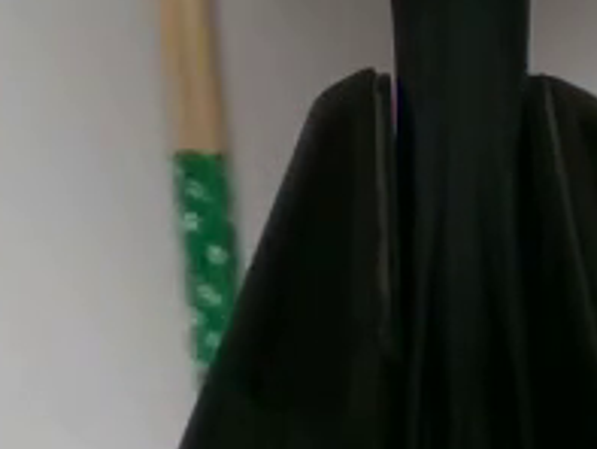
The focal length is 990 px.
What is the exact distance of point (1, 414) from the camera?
11.31 inches

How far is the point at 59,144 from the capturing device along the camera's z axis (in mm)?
260

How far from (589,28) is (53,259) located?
15.0 centimetres

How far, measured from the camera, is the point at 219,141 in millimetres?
246

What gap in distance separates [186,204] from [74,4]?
0.189 feet

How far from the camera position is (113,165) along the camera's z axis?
25.8 centimetres

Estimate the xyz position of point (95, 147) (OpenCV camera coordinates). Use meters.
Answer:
(-0.051, -0.020, 0.258)

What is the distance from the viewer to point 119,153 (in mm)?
257

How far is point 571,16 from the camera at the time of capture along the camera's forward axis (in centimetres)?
21.8

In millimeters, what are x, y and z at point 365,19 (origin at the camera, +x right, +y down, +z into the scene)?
(16, -49, 232)

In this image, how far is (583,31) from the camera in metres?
0.218

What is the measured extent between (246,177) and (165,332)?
4.8 centimetres

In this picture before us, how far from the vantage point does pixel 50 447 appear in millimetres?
285

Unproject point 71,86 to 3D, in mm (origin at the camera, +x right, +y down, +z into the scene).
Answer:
(-57, -36, 256)

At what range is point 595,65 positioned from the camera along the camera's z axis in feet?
0.718
